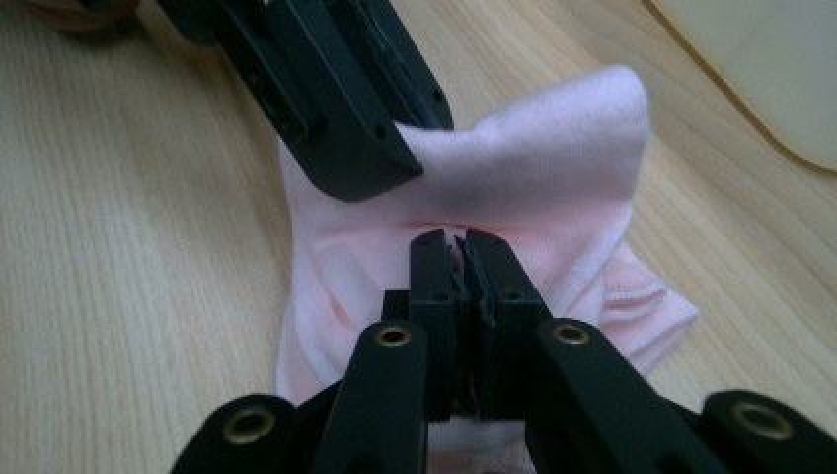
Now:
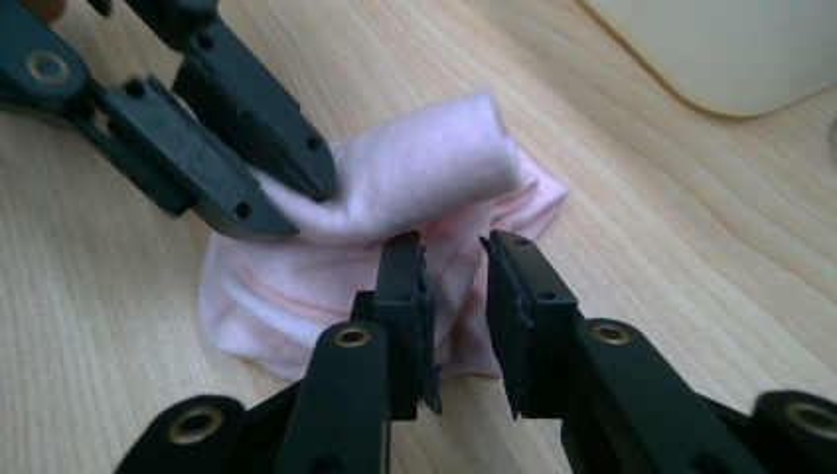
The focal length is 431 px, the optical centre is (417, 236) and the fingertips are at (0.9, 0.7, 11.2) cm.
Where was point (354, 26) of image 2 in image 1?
[438, 34]
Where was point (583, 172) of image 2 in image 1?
[677, 217]
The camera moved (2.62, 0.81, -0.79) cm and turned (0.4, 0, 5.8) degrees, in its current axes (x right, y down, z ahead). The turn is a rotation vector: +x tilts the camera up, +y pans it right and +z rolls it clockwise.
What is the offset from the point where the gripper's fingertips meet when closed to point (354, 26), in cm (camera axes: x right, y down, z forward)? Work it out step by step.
Match in image 1: (438, 34)
Lens distortion: small
With the camera's turn undone = (438, 34) rotated by (-0.4, 0, -5.8) degrees = (418, 37)
Parallax in x = 418 - 354 = 64 px
Pixels from centre = 418 - 417 = 1 px
Depth = (focal length * move right - pixels from centre * move ahead) / parallax = (431 * 2.62 - 1 * (-0.79)) / 64 = (1129.22 - (-0.79)) / 64 = 1130.01 / 64 = 17.7 cm
Right of the camera = (x - centre x) * depth / focal length = (354 - 417) * 17.7 / 431 = -2.6 cm
Down from the camera = (y - centre y) * depth / focal length = (26 - 236) * 17.7 / 431 = -8.6 cm
From the fingertips = (right, down, depth) - fingertips = (-2.6, -8.6, 17.7) - (0.9, 0.7, 11.2) = (-3.5, -9.3, 6.5) cm
If I closed now, would that point be between the fingertips? no
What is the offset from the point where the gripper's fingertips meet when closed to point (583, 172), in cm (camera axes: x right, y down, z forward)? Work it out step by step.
Match in image 1: (677, 217)
Lens distortion: small
With the camera's turn undone = (677, 217) rotated by (-0.4, 0, -5.8) degrees = (674, 194)
Parallax in x = 674 - 583 = 91 px
Pixels from centre = 674 - 417 = 257 px
Depth = (focal length * move right - pixels from centre * move ahead) / parallax = (431 * 2.62 - 257 * (-0.79)) / 91 = (1129.22 - (-203.03)) / 91 = 1332.25 / 91 = 14.6 cm
Right of the camera = (x - centre x) * depth / focal length = (583 - 417) * 14.6 / 431 = 5.6 cm
Down from the camera = (y - centre y) * depth / focal length = (172 - 236) * 14.6 / 431 = -2.2 cm
From the fingertips = (right, down, depth) - fingertips = (5.6, -2.2, 14.6) - (0.9, 0.7, 11.2) = (4.7, -2.9, 3.4) cm
If I closed now, would that point be between the fingertips? no
